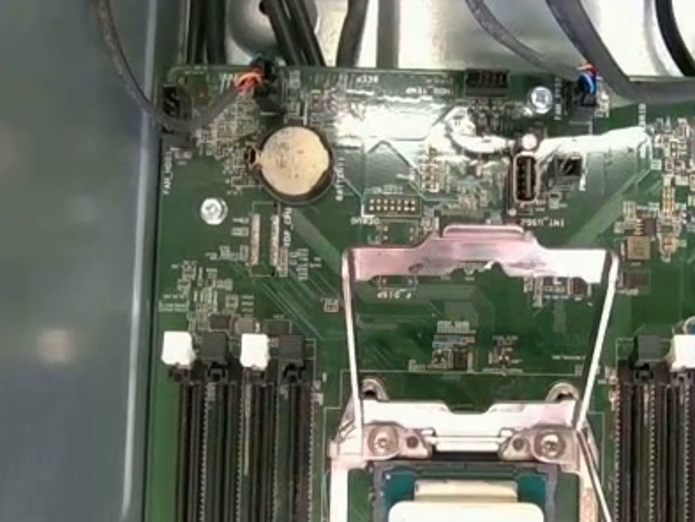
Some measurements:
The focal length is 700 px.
Q1. How far off is pixel (210,263) from whoever took this picture?
[A] 10.3 cm
[B] 2.5 cm
[C] 20.8 cm
[D] 5.1 cm
A1. C

Q2. Need depth of pixel (487,120) from the camera.
[A] 31.4 cm
[B] 20.6 cm
A2. B

Q3. Tell me how far into the scene pixel (568,397) sits, measured from the camera.
[A] 19.0 cm
[B] 38.9 cm
A3. A

Q4. What depth would a depth sensor at the camera report for pixel (341,111)?
[A] 21.1 cm
[B] 10.5 cm
A4. A

Q5. Pixel (635,145): less than 13 cm from camera?
[A] No
[B] Yes
A5. A

Q6. Give an estimate of the distance between pixel (568,397) and pixel (487,120).
[A] 8.4 cm
[B] 3.9 cm
A6. A

